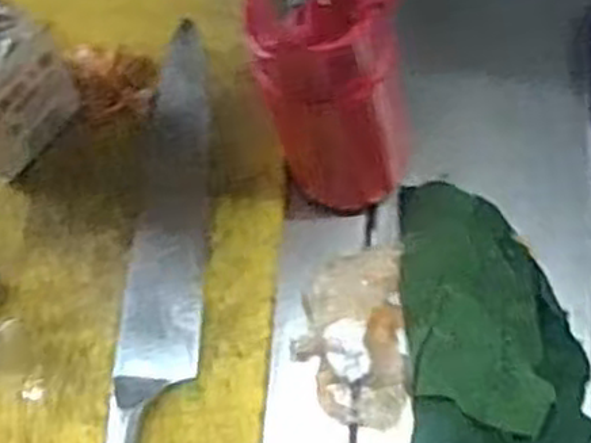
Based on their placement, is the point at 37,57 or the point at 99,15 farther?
the point at 99,15

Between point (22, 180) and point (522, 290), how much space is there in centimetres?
30.5

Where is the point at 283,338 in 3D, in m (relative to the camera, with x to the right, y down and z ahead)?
(-0.007, 0.070, 0.567)

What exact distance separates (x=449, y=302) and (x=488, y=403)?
0.058 metres

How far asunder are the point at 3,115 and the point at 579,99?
34.7cm

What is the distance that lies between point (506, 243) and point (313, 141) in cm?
13.0

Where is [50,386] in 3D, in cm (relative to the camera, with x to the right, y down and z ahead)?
(-14.0, 9.5, 53.8)

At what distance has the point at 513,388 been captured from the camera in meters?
0.515

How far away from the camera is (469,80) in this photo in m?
0.595

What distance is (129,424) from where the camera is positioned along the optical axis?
0.517m

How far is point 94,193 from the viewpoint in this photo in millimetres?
578

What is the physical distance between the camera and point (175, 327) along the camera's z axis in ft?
1.773

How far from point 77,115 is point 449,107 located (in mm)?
234

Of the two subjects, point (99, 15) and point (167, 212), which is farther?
point (99, 15)

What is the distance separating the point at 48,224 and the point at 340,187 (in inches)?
7.05

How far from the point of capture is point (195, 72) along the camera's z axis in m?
0.608

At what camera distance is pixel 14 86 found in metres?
0.532

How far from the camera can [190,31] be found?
0.619 meters

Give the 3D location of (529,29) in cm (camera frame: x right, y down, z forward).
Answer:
(16.9, -13.9, 68.5)

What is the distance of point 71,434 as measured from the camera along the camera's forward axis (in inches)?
20.82
